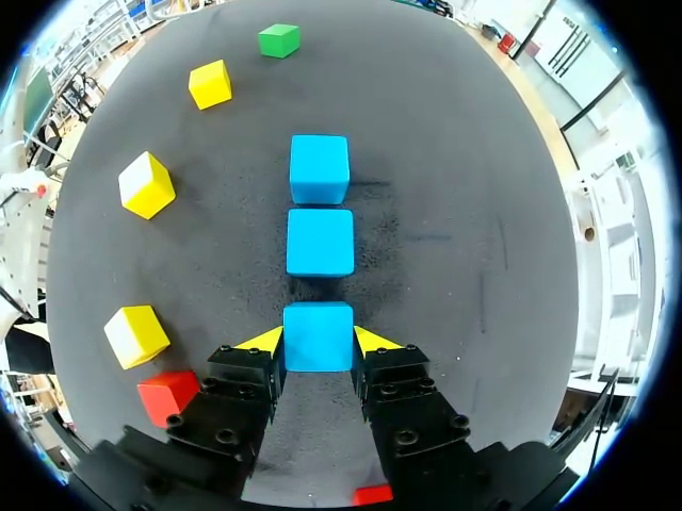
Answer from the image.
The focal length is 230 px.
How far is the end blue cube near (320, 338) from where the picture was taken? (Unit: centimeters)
Around 8.7 cm.
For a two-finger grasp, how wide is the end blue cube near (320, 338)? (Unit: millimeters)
Around 28 mm.
